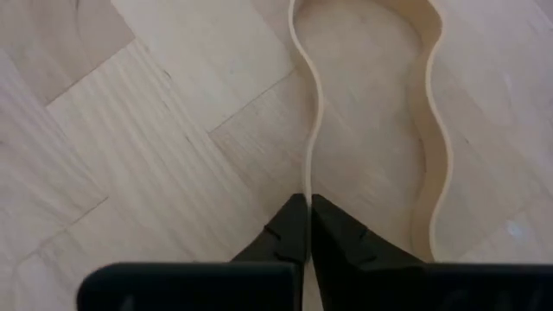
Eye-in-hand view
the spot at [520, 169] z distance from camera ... 0.109 m
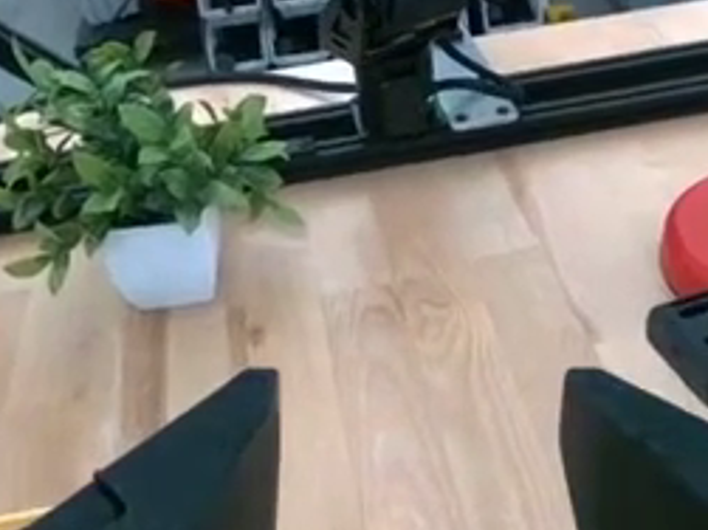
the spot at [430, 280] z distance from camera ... 0.553 m
